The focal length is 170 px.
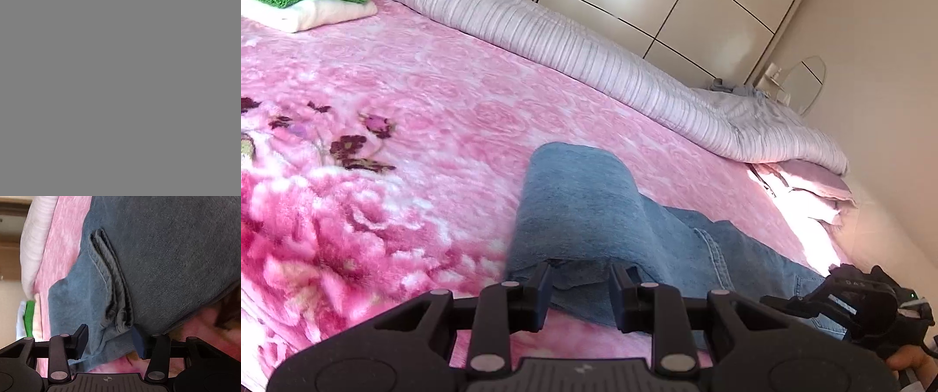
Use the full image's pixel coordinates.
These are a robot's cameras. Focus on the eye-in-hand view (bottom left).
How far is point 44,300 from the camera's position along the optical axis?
0.786m

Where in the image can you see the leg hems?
(121, 316)

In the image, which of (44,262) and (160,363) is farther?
(44,262)

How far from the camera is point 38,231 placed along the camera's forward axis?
0.736m

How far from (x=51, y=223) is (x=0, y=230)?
2410 mm

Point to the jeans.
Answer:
(185, 223)

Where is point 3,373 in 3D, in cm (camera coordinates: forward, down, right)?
(4.9, 3.3, -4.7)

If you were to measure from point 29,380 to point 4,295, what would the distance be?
212.4cm

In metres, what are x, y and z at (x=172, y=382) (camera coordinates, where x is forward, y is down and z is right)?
(0.058, 0.035, 0.021)

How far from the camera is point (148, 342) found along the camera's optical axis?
0.100m

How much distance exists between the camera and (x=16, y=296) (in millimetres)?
1729

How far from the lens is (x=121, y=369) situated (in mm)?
229

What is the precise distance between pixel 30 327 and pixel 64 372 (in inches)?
33.24

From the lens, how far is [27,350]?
7.2 cm

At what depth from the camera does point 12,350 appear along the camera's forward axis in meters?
0.071

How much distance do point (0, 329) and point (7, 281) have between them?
1.874 feet

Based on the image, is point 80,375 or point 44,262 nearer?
point 80,375

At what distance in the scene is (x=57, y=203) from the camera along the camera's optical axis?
0.637 m
